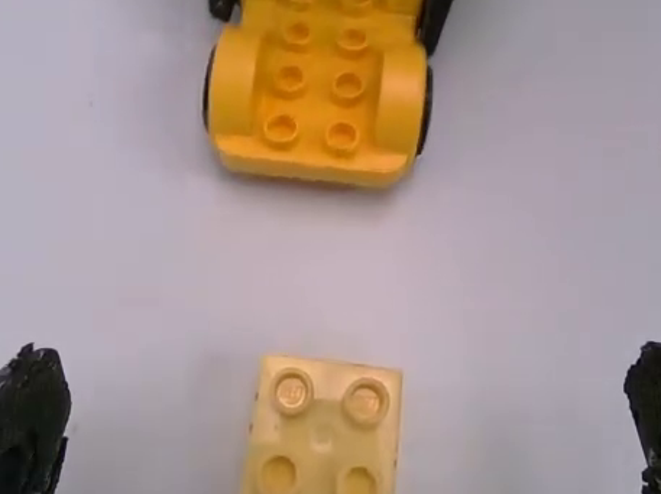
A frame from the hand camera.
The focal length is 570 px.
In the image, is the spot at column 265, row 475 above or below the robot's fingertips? Below
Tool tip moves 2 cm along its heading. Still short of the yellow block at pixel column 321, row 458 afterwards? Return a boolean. False
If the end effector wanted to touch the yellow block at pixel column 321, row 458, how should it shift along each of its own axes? 0.3 cm to the left, 3.0 cm down, 0.8 cm forward
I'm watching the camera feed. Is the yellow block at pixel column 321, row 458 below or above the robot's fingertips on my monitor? Below
